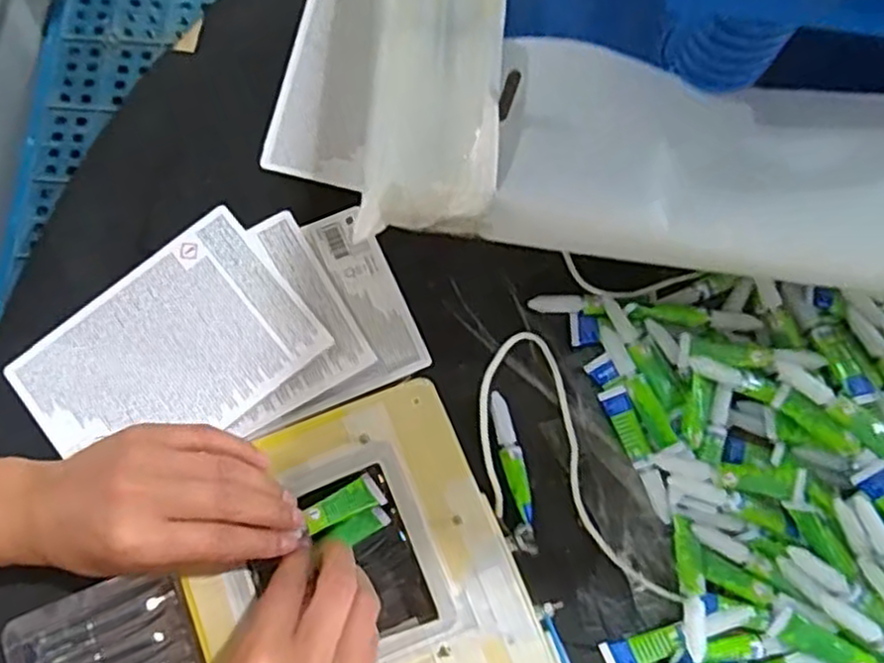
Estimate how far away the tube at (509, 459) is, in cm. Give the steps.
Edges: (495, 390), (528, 528)
Physical size ~ 8.4 cm
Size in the image = sqrt((528 - 495)**2 + (528 - 390)**2) = 142 px
Focal length ~ 740 px
Depth = focal length * physical size / size in the image = 740 * 8.4 / 142 = 43.8 cm
